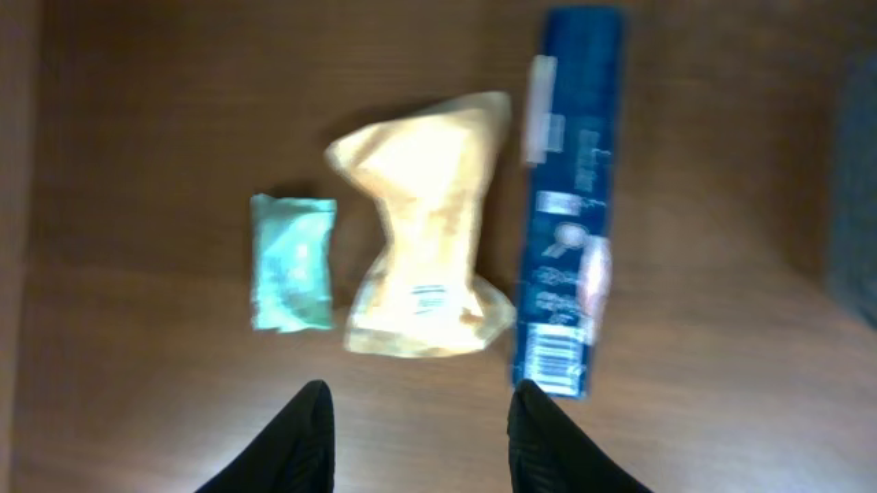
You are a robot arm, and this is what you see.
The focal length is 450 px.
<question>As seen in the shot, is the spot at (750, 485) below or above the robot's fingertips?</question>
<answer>below</answer>
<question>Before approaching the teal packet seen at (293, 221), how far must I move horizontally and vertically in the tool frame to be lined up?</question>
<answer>left by 12.1cm, down by 7.1cm</answer>
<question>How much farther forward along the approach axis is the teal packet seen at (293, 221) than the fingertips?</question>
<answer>27.0cm</answer>
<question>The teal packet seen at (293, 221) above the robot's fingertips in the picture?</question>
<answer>yes</answer>
